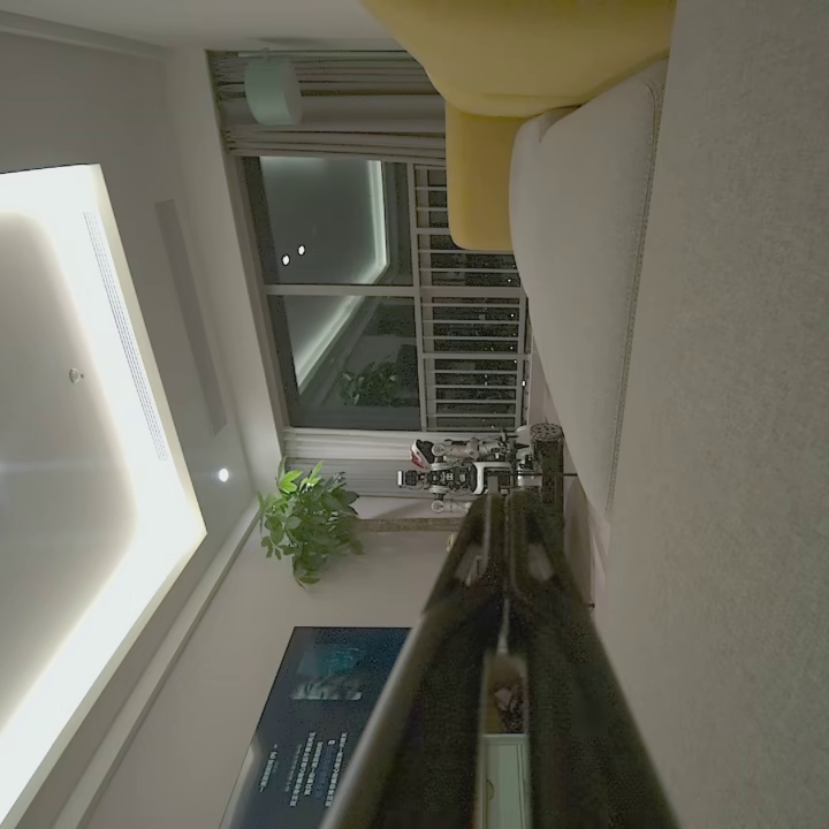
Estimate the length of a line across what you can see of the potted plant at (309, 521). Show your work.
True size ≈ 78.5 cm
Opposite edges: (307, 471), (313, 582)
Apparent size = sqrt((313 - 307)^2 + (582 - 471)^2) = 111 px
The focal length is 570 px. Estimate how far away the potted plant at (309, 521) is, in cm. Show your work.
Depth = focal length * true size / apparent size = 570 * 78.5 / 111 = 403.1 cm
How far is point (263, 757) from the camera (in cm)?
269.2
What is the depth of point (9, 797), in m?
2.190
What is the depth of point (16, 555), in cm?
236.1
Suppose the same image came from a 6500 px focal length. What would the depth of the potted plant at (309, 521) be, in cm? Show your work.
Depth = focal length * true size / apparent size = 6500 * 78.5 / 111 = 4596.8 cm
